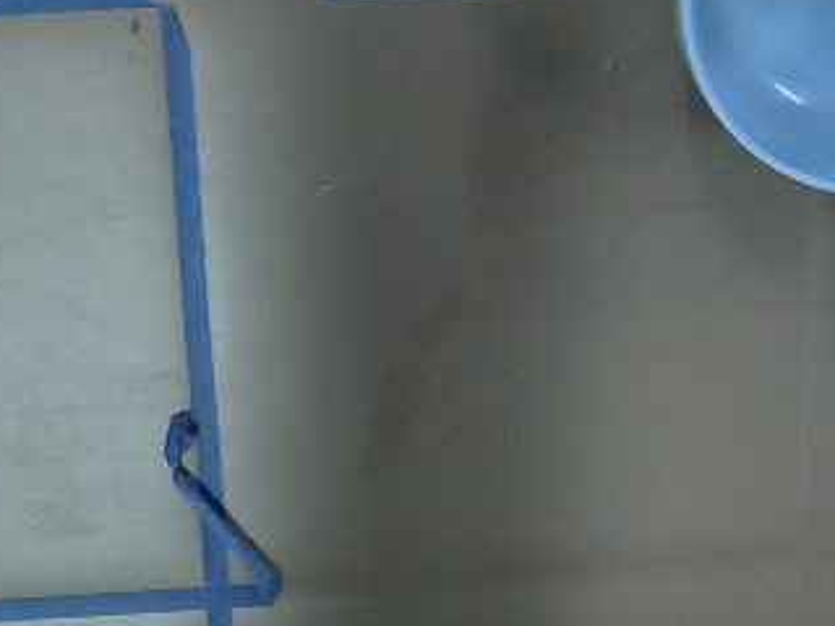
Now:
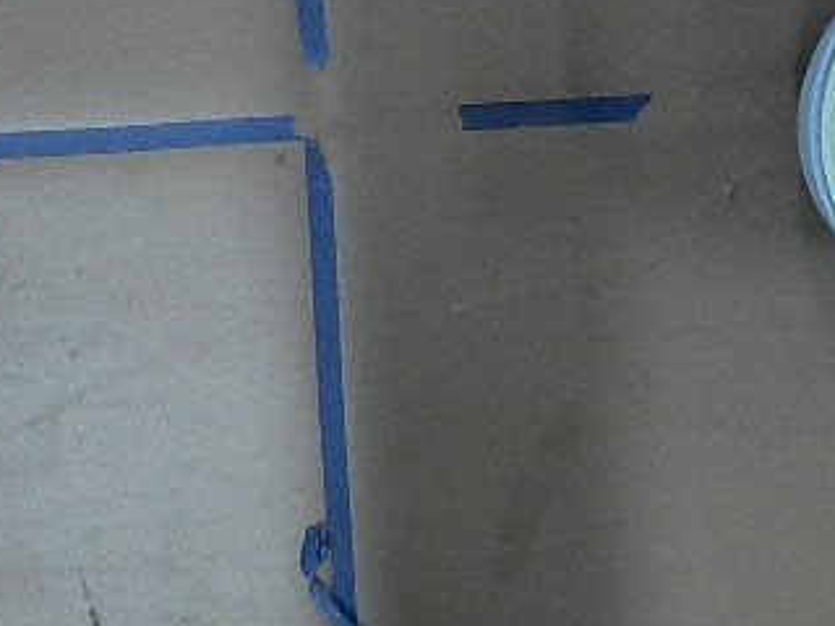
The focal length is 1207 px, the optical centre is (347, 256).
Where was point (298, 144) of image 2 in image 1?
[154, 11]
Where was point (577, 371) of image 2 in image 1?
[451, 255]
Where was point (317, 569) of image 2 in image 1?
[181, 458]
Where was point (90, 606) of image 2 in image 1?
out of view
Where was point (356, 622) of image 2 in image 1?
[223, 511]
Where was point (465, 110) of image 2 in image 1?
out of view
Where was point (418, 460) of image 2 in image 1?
[286, 346]
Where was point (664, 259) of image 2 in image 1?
[542, 137]
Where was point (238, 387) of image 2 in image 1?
[96, 269]
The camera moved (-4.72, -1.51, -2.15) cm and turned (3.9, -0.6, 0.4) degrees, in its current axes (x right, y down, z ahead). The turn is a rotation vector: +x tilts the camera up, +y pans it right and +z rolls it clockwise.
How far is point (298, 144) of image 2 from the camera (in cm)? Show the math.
Same point in image 1: (154, 11)
Lens distortion: small
Corrected for the turn = (154, 11) rotated by (-3.9, 0.6, -0.4) degrees = (168, 97)
Shift in x = 168 - 298 = -130 px
Pixels from centre = 168 - 347 = -179 px
Depth = (focal length * move right - pixels from centre * move ahead) / shift = (1207 * (-4.72) - (-179) * (-2.15)) / (-130) = (-5697.04 - 384.85) / (-130) = -6081.89 / (-130) = 46.8 cm
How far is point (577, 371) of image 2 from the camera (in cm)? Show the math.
Same point in image 1: (451, 255)
Lens distortion: small
Corrected for the turn = (451, 255) rotated by (-3.9, 0.6, -0.4) degrees = (464, 337)
Shift in x = 464 - 577 = -113 px
Pixels from centre = 464 - 347 = 117 px
Depth = (focal length * move right - pixels from centre * move ahead) / shift = (1207 * (-4.72) - 117 * (-2.15)) / (-113) = (-5697.04 - (-251.55)) / (-113) = -5445.49 / (-113) = 48.2 cm
